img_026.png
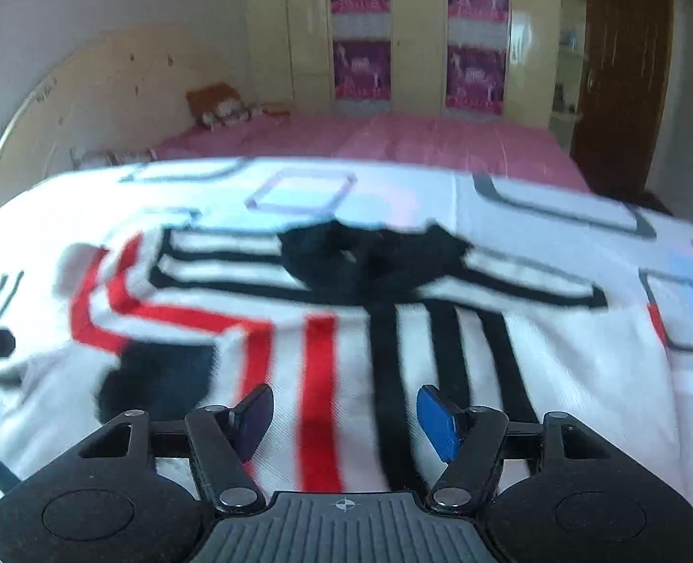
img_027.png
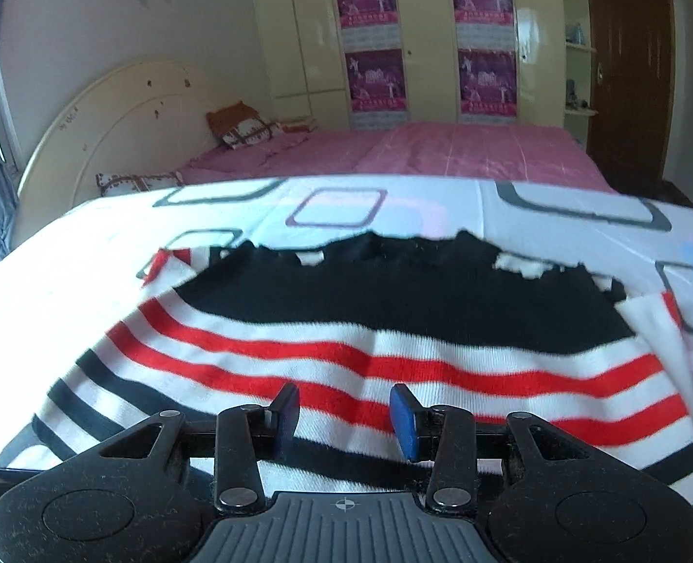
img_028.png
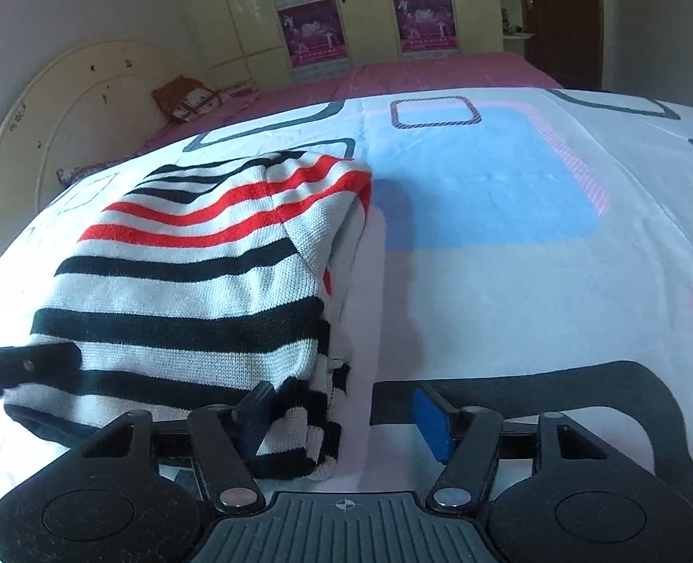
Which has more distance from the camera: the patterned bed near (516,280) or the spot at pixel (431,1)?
the spot at pixel (431,1)
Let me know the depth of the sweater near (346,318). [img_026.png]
about 0.23 m
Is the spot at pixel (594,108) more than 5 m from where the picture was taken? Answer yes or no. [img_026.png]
no
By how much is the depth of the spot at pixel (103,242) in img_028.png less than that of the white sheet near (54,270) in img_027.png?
0.23 m
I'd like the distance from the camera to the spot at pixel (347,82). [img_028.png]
about 1.51 m
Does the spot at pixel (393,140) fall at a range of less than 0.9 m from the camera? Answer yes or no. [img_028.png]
yes
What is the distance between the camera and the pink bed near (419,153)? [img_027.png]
about 1.36 m
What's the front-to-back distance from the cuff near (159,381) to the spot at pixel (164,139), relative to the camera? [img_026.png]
about 1.38 m
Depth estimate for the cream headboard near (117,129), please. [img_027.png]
about 1.24 m
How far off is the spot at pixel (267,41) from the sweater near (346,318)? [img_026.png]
about 2.72 m
